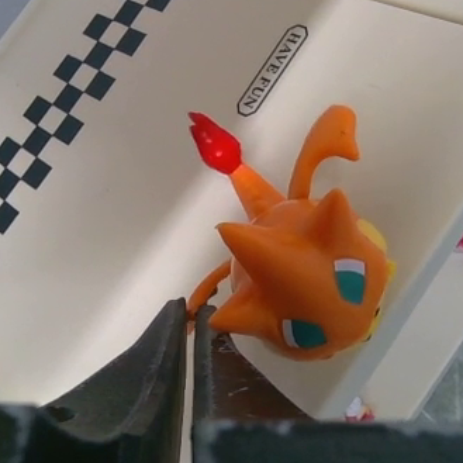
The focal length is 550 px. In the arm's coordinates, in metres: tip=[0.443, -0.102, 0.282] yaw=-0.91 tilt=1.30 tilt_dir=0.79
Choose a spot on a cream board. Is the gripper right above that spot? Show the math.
Cream board: pixel (111, 238)
Spot straight below the gripper: (241, 345)
Offset right in the image ~ -0.054 m
Offset up in the image ~ 0.047 m
Image right, in the arm's axes = (cos(yaw), sin(yaw)) = (cos(-0.91), sin(-0.91)) = (0.614, -0.790)
Image up, in the arm's axes = (-sin(yaw), cos(yaw)) = (0.790, 0.614)
Move = offset right * image right + offset up * image up = -0.054 * (0.614, -0.790) + 0.047 * (0.790, 0.614) = (0.004, 0.072) m
New position = tip + move = (0.443, -0.102) + (0.004, 0.072) = (0.447, -0.030) m
Length of the move = sqrt(0.004**2 + 0.072**2) = 0.072 m
Lined up (within 0.02 m)? 0.072 >= 0.02, so no
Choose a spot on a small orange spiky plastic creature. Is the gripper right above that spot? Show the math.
Small orange spiky plastic creature: pixel (308, 270)
Spot straight below the gripper: (241, 345)
Offset right in the image ~ 0.039 m
Offset up in the image ~ 0.000 m
Image right, in the arm's axes = (cos(yaw), sin(yaw)) = (cos(-0.91), sin(-0.91)) = (0.614, -0.790)
Image up, in the arm's axes = (-sin(yaw), cos(yaw)) = (0.790, 0.614)
Move = offset right * image right + offset up * image up = 0.039 * (0.614, -0.790) + 0.000 * (0.790, 0.614) = (0.024, -0.031) m
New position = tip + move = (0.443, -0.102) + (0.024, -0.031) = (0.467, -0.133) m
Length of the move = sqrt(0.024**2 + (-0.031)**2) = 0.039 m
Lined up (within 0.02 m)? 0.039 >= 0.02, so no
